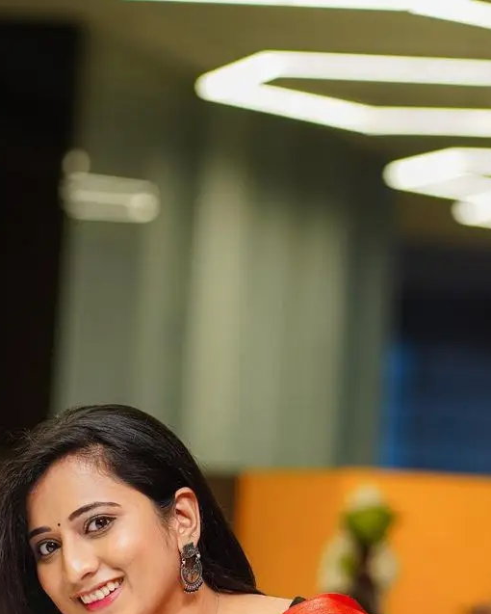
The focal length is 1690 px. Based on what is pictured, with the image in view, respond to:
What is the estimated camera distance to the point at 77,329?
273 inches

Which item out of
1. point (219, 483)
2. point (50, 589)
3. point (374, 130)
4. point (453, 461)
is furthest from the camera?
point (453, 461)

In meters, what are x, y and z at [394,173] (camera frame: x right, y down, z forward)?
(0.73, -0.65, 8.32)

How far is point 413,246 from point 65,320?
355 cm

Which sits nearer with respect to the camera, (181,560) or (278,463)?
(181,560)

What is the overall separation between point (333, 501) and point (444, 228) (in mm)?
3631

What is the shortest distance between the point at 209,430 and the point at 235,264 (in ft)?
2.60

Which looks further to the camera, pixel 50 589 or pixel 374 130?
pixel 374 130

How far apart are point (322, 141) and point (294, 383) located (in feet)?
3.86

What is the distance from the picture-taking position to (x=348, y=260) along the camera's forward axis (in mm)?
8711

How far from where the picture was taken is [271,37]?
6.18 meters

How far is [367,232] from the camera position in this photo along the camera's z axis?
347 inches

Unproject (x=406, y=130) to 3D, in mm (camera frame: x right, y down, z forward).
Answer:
(692, -754, 7306)

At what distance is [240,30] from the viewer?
6.16 meters

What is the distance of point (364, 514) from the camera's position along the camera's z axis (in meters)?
3.96

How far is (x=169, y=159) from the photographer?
7463 mm

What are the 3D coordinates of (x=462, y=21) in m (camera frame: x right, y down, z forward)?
(0.71, -0.93, 5.57)

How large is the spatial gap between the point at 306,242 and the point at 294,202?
0.79 ft

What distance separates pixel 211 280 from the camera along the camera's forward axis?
7.73 meters

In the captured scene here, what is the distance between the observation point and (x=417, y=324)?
1255 cm

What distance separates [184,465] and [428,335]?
36.6ft

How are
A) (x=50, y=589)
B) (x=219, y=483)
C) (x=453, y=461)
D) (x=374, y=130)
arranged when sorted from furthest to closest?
(x=453, y=461), (x=374, y=130), (x=219, y=483), (x=50, y=589)

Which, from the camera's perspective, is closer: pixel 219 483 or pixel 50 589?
pixel 50 589
